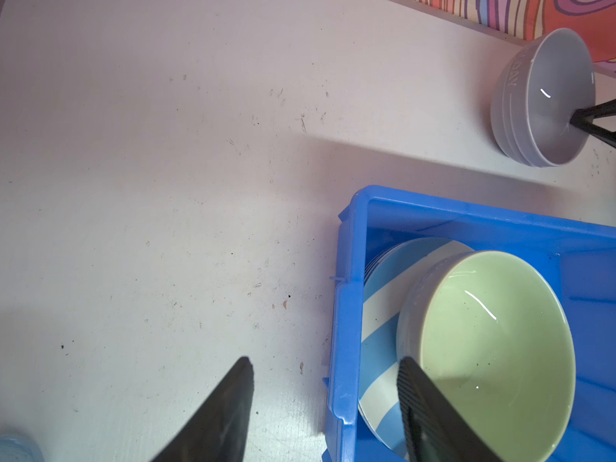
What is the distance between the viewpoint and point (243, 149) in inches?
11.69

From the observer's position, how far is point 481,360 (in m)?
0.250

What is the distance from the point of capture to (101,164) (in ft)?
0.888

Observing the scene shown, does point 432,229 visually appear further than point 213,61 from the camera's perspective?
No

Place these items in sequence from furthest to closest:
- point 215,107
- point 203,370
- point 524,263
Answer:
point 215,107, point 203,370, point 524,263

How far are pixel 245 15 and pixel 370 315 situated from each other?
360 millimetres

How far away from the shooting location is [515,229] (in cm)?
25.0

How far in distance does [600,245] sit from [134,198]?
1.716 feet

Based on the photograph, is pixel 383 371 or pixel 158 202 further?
pixel 158 202

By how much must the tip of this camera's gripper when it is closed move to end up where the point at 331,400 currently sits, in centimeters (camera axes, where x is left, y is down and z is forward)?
(-1.2, 6.5, 9.2)

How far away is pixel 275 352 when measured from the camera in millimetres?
273

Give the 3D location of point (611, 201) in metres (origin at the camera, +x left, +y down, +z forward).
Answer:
(-0.502, -0.045, 0.389)

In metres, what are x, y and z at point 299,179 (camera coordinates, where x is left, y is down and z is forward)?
(0.008, -0.056, 0.304)

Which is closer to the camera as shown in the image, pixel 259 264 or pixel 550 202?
pixel 259 264

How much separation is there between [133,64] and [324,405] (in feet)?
1.302

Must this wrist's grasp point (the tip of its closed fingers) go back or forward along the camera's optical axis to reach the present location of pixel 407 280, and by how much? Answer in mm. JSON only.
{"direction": "forward", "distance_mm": 162}

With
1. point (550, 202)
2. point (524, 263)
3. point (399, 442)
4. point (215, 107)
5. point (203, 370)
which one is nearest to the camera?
point (524, 263)

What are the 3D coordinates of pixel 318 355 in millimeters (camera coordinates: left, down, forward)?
(-13, 125, 280)

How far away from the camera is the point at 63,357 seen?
0.802ft

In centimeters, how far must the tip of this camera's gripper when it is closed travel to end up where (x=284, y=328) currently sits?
19.1

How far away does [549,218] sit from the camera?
238 mm

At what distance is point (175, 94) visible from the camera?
0.293 metres

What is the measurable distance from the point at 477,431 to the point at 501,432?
0.019m

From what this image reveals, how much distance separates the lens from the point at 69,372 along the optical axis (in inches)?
9.60

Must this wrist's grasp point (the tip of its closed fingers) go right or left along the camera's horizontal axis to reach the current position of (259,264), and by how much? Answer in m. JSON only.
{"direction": "left", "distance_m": 0.057}

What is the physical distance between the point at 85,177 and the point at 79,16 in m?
0.166

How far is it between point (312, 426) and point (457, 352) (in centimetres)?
16.4
